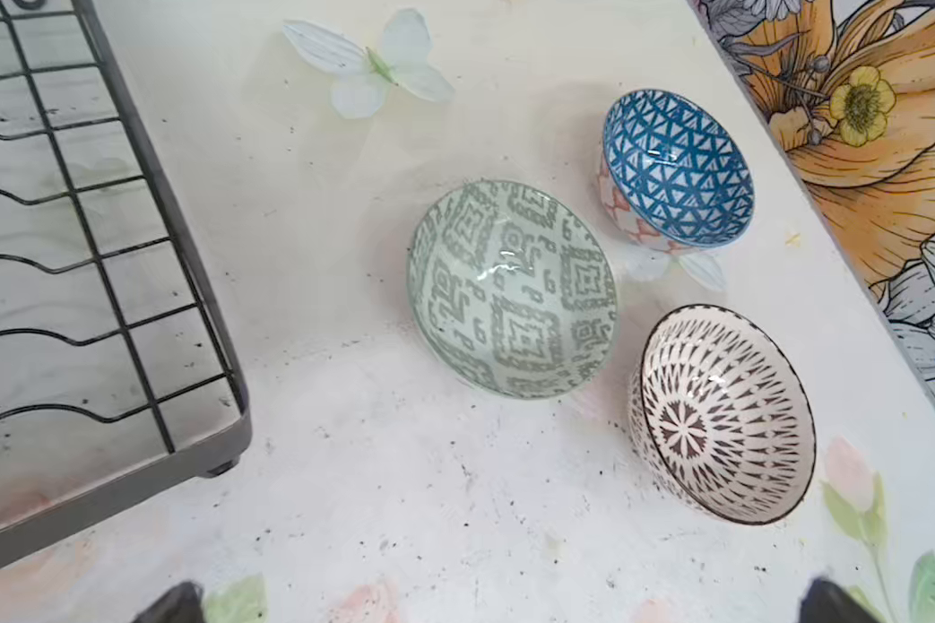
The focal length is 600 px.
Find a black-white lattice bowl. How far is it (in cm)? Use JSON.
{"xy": [721, 419], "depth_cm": 38.5}
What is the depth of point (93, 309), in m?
0.275
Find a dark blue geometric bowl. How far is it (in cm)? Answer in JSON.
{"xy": [679, 172], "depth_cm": 45.7}
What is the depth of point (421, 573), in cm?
29.8
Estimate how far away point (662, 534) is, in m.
0.354
